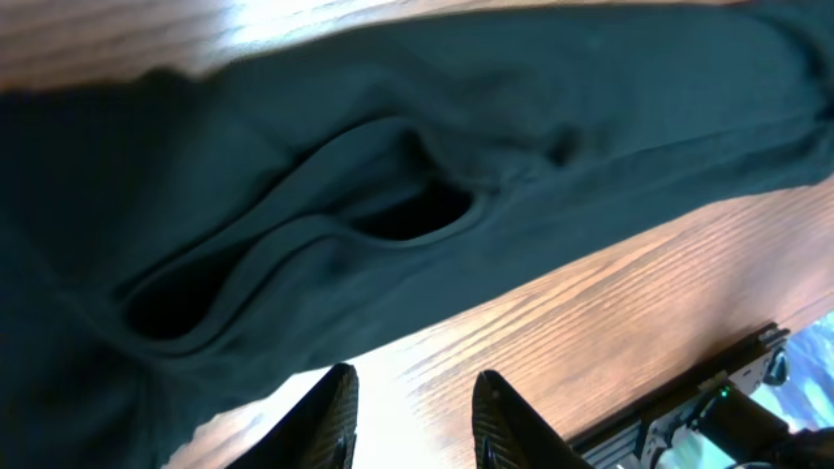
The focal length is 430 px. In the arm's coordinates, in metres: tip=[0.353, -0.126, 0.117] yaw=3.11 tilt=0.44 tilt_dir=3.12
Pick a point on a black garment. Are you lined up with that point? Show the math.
Black garment: pixel (265, 214)
Spot straight below the gripper: (305, 204)
Gap right in the image ≈ -0.018 m
Gap up in the image ≈ -0.002 m
Image right, in the arm's axes = (cos(yaw), sin(yaw)) = (cos(3.11), sin(3.11)) = (-1.000, 0.032)
Image up, in the arm's axes = (-sin(yaw), cos(yaw)) = (-0.032, -1.000)
Move = gap right × image right + gap up × image up = -0.018 × (-1.000, 0.032) + (-0.002) × (-0.032, -1.000) = (0.018, 0.001) m
Target = tip + move = (0.353, -0.126) + (0.018, 0.001) = (0.371, -0.125) m
Distance to move = √(0.018² + 0.001²) = 0.018 m
Lined up (within 0.02 m)? 0.018 < 0.02, so yes
